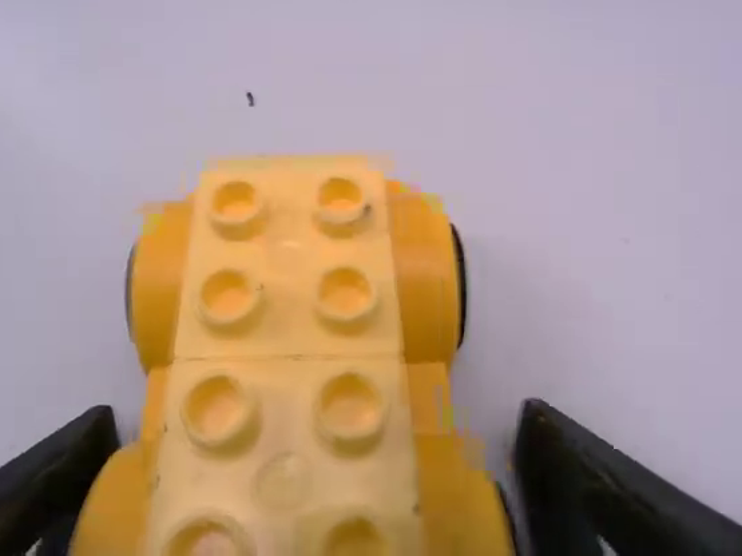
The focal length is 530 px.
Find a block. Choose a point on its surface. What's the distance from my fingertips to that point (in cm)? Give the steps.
Where the fingertips would meet: at (319, 433), depth ~ 9.5 cm
Block: at (285, 459), depth ~ 6.1 cm
Ahead = object depth - fingertip depth = 6.1 - 9.5 = -3.4 cm
Right of the fingertips ~ -0.4 cm
Down from the fingertips ~ -0.9 cm
Distance = sqrt(ahead**2 + right**2 + down**2) = sqrt((-3.4)**2 + (-0.4)**2 + (-0.9)**2) = 3.5 cm
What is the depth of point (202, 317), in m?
0.07
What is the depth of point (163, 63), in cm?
17.0
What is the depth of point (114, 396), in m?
0.11
